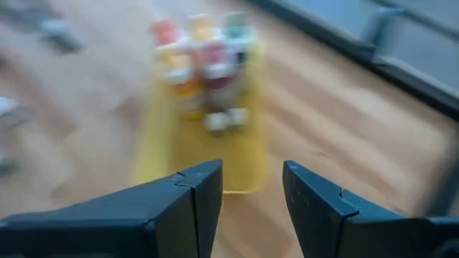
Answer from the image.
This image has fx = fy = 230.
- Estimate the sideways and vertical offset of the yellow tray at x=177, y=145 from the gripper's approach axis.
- Left by 85 millimeters, down by 72 millimeters.
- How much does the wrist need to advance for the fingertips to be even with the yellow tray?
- About 184 millimeters.
